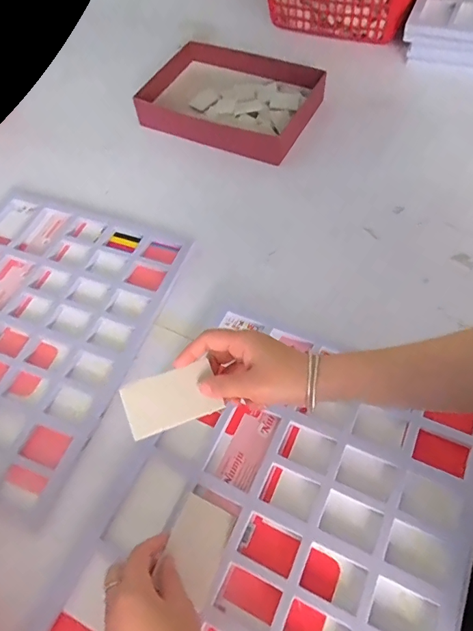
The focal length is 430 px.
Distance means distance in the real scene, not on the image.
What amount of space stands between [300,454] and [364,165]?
0.505m

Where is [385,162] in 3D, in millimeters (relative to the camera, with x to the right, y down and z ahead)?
(252, -259, 735)

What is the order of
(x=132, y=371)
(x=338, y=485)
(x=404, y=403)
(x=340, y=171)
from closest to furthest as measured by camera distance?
1. (x=404, y=403)
2. (x=338, y=485)
3. (x=132, y=371)
4. (x=340, y=171)

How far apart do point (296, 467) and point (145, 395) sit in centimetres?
18.4

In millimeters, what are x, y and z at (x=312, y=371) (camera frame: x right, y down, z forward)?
(66, 48, 375)

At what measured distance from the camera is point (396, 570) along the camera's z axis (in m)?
0.407

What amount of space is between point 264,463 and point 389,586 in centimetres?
16.0

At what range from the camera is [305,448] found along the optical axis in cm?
47.7

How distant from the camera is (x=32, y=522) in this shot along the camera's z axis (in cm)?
47.0

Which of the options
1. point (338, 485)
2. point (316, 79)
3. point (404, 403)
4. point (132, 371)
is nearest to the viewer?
point (404, 403)

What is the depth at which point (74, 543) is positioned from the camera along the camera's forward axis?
460 mm

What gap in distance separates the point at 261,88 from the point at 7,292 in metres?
0.583

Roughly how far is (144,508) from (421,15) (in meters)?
0.985

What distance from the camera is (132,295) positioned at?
0.618 meters

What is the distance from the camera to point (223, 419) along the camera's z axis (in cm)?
50.8

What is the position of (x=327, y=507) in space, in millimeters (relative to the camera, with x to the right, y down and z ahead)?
(93, 196, 444)

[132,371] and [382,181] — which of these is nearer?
[132,371]

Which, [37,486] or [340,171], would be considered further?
[340,171]

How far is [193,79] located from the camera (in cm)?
82.0

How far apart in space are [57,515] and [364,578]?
0.323 meters

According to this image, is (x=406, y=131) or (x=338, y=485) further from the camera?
(x=406, y=131)

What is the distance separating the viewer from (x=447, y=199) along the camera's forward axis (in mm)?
676

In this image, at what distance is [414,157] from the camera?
73.9 cm
